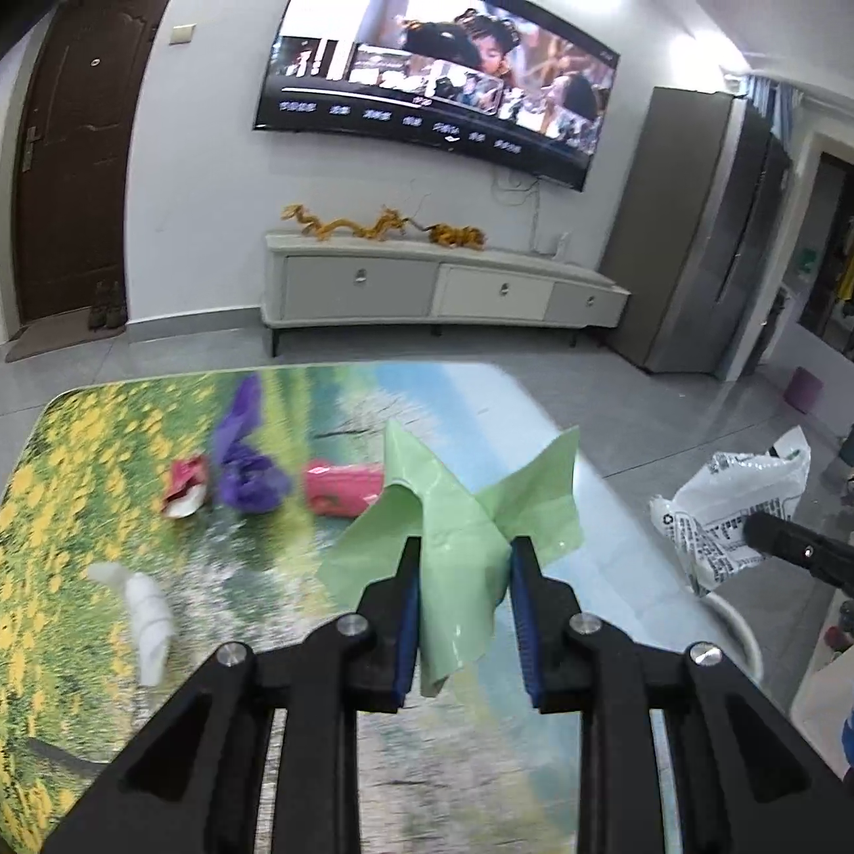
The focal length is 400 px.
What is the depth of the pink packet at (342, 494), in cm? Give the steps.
Real size ≈ 3.6 cm
Edges: (341, 517), (344, 465)
Apparent size = √((344 − 341)² + (517 − 465)²) = 52 px
Distance from the camera = focal length × real size / apparent size = 400 × 3.6 / 52 = 27.7 cm
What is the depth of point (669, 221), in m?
1.723
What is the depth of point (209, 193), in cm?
103.3
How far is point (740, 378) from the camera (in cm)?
283.5
